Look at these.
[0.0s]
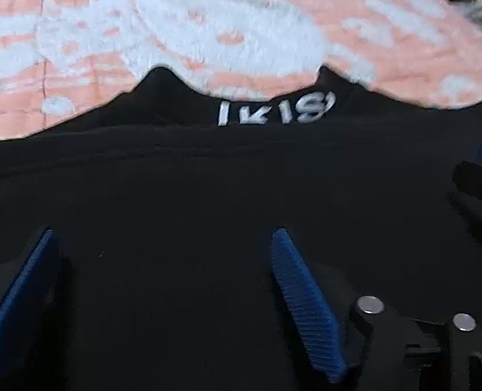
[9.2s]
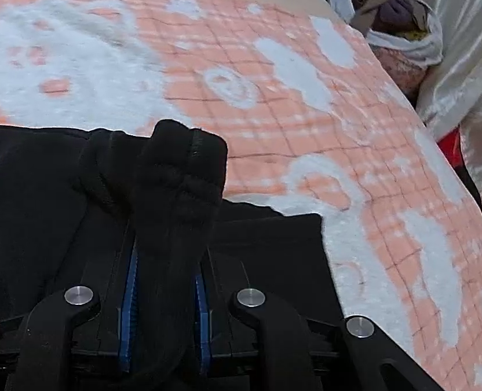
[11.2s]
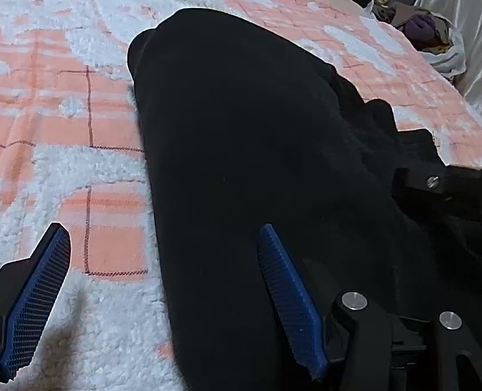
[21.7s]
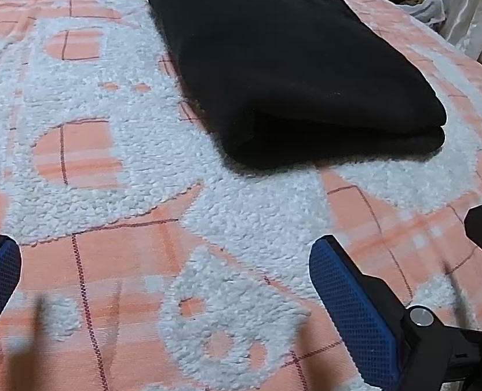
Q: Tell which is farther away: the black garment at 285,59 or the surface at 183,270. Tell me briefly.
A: Farther: the black garment at 285,59
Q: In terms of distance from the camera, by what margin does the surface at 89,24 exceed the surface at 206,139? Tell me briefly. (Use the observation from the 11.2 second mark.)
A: The gap is 11.1 centimeters.
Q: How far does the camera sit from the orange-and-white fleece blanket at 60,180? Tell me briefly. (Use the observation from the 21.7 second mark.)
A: The orange-and-white fleece blanket at 60,180 sits about 15.4 centimeters away.
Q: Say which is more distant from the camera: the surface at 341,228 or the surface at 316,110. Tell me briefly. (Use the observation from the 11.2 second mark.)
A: Looks like the surface at 316,110.
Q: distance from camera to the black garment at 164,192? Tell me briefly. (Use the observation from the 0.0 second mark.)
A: Somewhere near 15.2 centimeters.
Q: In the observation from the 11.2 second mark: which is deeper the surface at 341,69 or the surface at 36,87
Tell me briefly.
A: The surface at 341,69 is deeper.
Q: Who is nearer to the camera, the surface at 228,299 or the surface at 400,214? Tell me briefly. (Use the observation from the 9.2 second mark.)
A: The surface at 228,299.
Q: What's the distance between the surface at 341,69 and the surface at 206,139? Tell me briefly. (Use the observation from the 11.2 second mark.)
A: The distance is about 30.4 centimeters.
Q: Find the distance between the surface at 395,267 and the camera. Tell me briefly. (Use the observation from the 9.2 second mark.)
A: 34.6 centimeters or so.
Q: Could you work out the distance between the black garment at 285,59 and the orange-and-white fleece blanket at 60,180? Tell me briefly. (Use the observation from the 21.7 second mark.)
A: I get 14.0 centimeters.
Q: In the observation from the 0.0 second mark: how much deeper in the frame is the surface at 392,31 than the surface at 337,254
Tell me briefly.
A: Close to 24.0 centimeters.
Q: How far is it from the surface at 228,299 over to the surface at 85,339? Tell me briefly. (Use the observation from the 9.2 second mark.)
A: Straight line: 3.3 centimeters.
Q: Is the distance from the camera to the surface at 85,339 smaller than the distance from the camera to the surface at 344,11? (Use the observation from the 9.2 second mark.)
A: Yes
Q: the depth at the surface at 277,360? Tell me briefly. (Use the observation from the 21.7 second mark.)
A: I'd say 13.6 centimeters.
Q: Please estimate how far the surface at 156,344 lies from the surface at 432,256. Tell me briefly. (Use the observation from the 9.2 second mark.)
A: Straight line: 38.9 centimeters.
